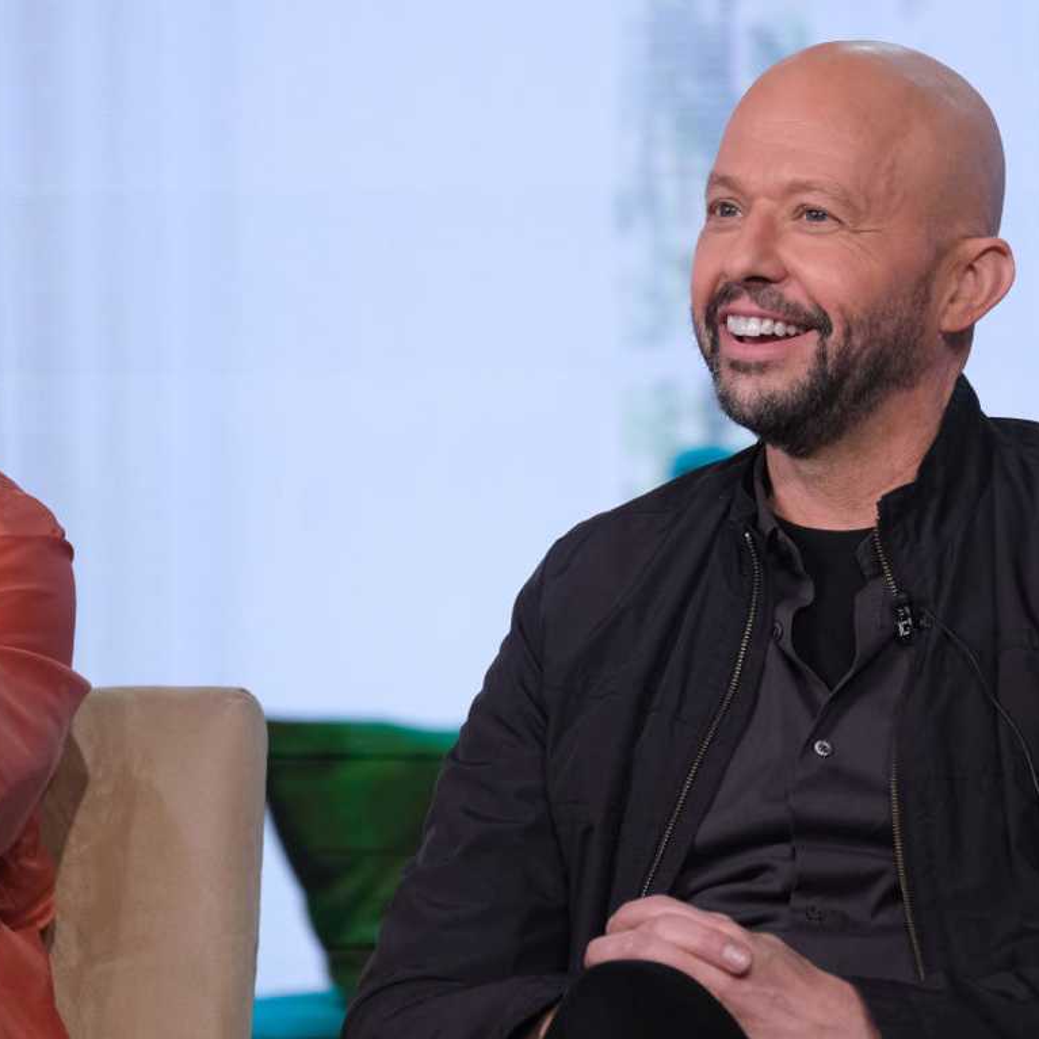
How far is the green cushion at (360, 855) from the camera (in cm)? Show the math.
Opposite edges: (346, 720), (346, 995)
Physical size ≈ 19.2 cm
Apparent size = 995 - 720 = 275 px
Focal length ≈ 12980 px
Depth = focal length × physical size / apparent size = 12980 × 19.2 / 275 = 906.2 cm
